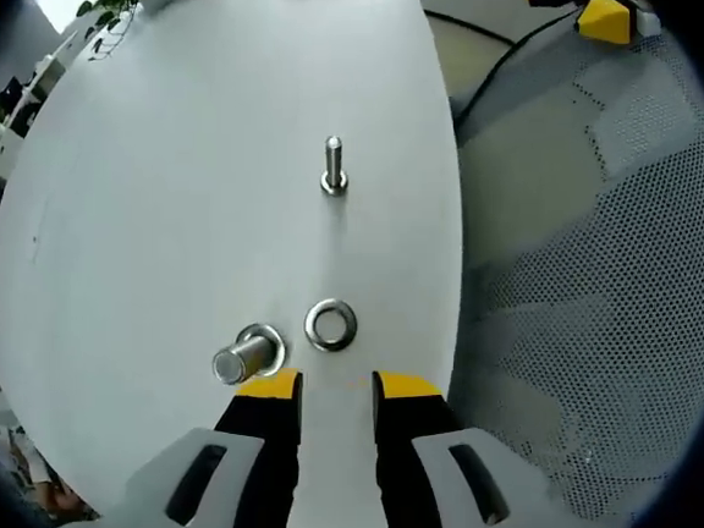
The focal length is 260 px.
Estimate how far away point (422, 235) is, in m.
0.189
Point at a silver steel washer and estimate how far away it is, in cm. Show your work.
Location: (331, 304)
Edge pixels: (312, 344), (349, 306)
Size in the image = sqrt((349 - 312)**2 + (344 - 306)**2) = 53 px
True size ~ 3.7 cm
Depth = focal length * true size / size in the image = 260 * 3.7 / 53 = 18.2 cm
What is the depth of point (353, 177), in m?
0.199
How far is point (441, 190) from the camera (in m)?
0.196
